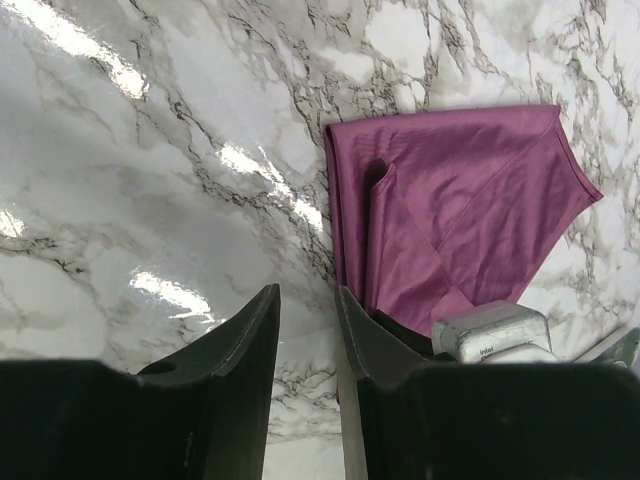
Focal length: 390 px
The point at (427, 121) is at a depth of 0.287 metres.
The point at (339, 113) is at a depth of 0.256 metres.
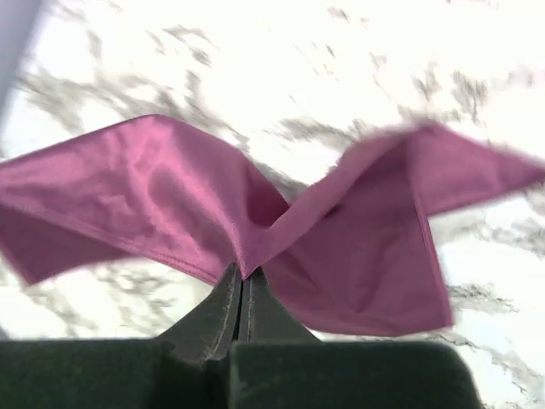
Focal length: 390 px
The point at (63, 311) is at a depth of 0.523 metres.
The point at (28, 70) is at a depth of 0.592 metres.
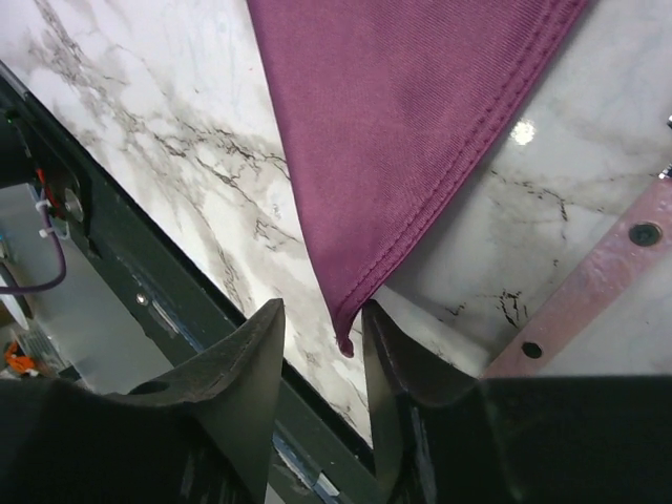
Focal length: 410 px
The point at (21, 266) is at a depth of 0.645 metres.
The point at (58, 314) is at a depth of 0.605 metres.
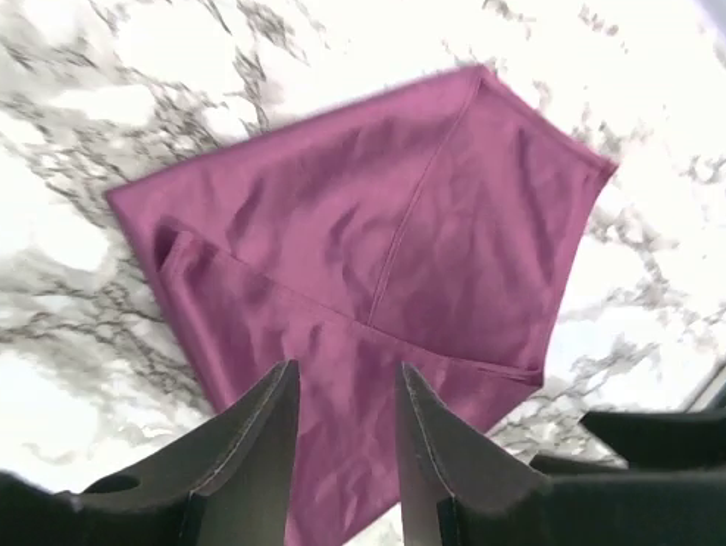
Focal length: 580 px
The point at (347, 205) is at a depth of 0.329 metres.
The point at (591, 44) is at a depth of 0.438 metres.
